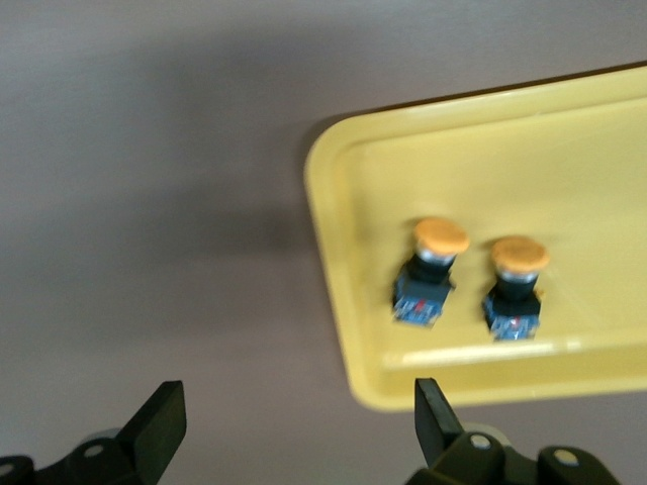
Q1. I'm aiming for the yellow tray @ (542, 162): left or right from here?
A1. right

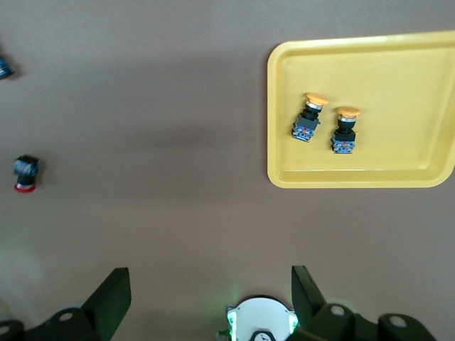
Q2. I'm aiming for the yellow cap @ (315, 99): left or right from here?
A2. right

